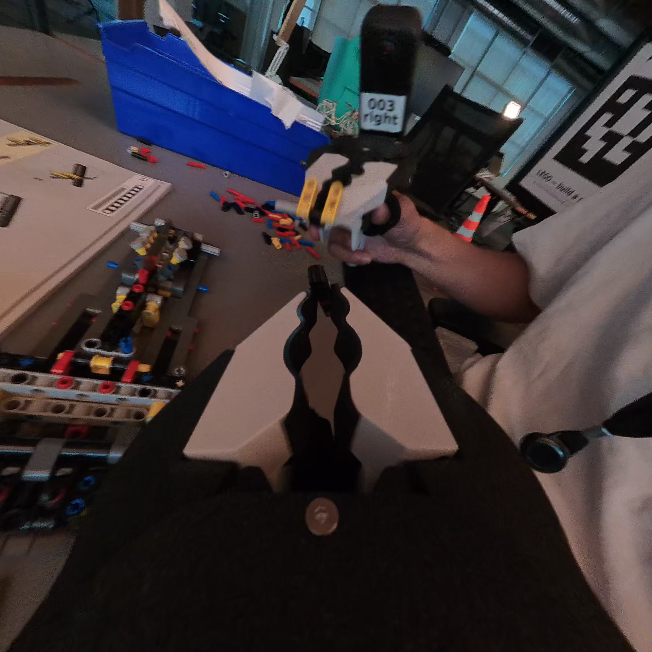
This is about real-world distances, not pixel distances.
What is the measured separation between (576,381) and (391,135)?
0.967 feet

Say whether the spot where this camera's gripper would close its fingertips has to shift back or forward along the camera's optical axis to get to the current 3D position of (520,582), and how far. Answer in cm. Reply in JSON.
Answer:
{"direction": "back", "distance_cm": 11.0}

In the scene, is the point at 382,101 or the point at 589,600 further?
the point at 382,101

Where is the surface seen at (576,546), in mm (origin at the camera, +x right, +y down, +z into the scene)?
(186, 164, 203)

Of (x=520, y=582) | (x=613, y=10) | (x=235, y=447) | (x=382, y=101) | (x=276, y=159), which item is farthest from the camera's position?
(x=613, y=10)

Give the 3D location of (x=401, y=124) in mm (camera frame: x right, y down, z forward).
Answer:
(70, -186, 252)

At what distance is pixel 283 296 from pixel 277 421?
0.216 meters

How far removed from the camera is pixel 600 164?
0.523 metres

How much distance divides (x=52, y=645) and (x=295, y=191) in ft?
1.658

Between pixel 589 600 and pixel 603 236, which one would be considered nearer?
pixel 589 600

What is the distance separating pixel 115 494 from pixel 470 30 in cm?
777.8

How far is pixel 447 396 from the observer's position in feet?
0.259

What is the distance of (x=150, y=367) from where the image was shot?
0.499ft

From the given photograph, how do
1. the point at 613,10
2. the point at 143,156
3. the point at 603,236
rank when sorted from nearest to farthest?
the point at 603,236
the point at 143,156
the point at 613,10

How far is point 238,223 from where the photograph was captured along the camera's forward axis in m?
0.337

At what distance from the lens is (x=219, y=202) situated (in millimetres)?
351

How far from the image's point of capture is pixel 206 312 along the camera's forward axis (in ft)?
0.731

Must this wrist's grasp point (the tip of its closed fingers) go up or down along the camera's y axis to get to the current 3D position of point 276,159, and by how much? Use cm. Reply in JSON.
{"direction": "up", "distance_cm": 23.9}

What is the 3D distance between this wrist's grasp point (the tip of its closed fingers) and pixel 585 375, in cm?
27.3

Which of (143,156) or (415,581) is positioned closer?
(415,581)

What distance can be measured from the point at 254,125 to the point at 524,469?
0.462 meters

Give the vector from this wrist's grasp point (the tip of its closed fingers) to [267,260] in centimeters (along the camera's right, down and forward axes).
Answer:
(-6.6, -5.8, 15.4)

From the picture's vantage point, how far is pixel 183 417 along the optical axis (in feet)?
0.237

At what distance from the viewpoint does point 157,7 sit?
3.528 m

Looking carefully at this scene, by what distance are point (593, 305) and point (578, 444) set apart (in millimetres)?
138

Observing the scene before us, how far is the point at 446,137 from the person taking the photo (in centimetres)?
113.7

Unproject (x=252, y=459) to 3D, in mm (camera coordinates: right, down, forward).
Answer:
(-17, 31, 64)
